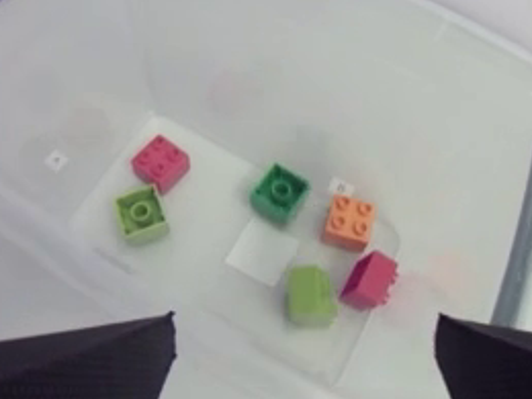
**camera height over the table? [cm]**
It's 31.1 centimetres up.

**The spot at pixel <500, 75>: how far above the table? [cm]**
Its height is 16.7 centimetres.

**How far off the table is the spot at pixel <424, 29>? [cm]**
Its height is 16.8 centimetres.

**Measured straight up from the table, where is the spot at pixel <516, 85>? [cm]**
Its height is 16.6 centimetres.

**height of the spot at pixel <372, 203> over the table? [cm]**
Its height is 2.2 centimetres.

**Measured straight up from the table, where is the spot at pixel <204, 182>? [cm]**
Its height is 0.0 centimetres.

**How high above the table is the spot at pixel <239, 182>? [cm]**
Its height is 0.0 centimetres.

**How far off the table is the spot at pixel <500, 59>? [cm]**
It's 17.3 centimetres up.

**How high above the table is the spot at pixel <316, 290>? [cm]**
It's 2.8 centimetres up.

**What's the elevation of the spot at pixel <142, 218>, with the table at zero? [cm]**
Its height is 2.5 centimetres.

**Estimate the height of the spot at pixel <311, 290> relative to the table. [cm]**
Its height is 2.8 centimetres.

